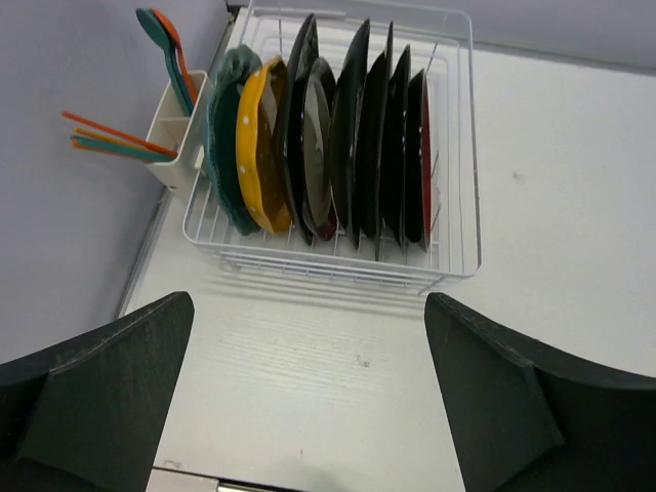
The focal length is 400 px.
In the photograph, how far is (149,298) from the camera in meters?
0.489

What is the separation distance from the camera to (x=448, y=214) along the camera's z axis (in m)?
0.552

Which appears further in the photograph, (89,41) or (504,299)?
(504,299)

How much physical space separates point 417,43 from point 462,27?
0.089 m

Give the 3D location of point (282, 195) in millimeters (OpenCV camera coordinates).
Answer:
(-42, -57, 405)

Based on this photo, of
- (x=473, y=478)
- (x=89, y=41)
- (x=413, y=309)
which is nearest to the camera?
(x=473, y=478)

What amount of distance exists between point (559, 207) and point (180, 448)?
1.882ft

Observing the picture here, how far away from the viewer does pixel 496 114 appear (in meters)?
0.628

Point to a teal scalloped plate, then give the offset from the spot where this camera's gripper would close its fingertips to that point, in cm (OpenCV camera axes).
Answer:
(228, 134), offset (-8.9, -13.3, 24.7)

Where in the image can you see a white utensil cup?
(175, 134)

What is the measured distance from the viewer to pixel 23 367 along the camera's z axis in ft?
0.254

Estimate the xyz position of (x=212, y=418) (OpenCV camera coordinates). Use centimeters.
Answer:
(-12.2, 18.3, 43.7)

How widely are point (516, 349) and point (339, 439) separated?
1.282ft

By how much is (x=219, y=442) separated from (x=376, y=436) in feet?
0.557

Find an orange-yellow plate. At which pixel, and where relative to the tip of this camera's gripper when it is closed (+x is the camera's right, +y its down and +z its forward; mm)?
(261, 144), offset (-51, -116, 218)

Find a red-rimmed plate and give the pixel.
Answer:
[424,154]

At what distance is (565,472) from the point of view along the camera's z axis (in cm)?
6.7

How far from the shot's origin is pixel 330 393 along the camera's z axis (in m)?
0.452

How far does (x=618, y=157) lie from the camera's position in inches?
23.67

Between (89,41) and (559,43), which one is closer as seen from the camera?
(89,41)

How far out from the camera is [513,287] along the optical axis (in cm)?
51.1
